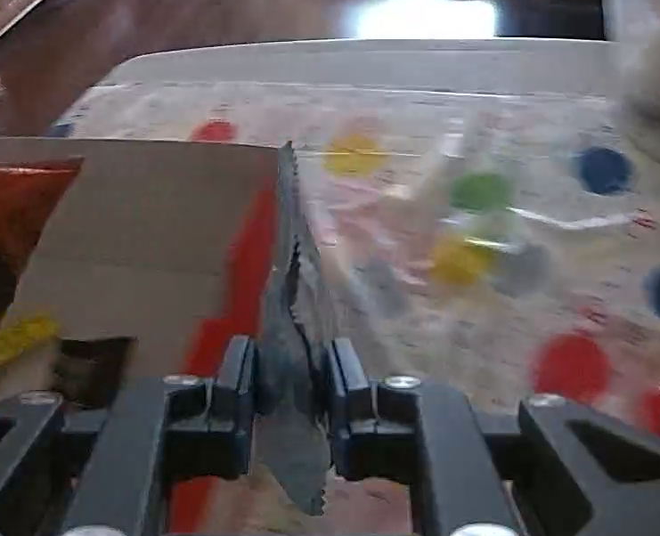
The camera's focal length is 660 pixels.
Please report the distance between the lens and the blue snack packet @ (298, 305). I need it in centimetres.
12.7 cm.
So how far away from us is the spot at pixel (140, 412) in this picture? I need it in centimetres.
8.7 cm.
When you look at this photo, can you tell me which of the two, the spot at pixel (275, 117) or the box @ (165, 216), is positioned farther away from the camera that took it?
The spot at pixel (275, 117).
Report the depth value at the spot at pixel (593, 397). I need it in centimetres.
33.5 cm.
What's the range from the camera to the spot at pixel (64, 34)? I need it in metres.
2.638 m.
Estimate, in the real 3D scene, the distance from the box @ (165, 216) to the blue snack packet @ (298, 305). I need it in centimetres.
29.8 cm.
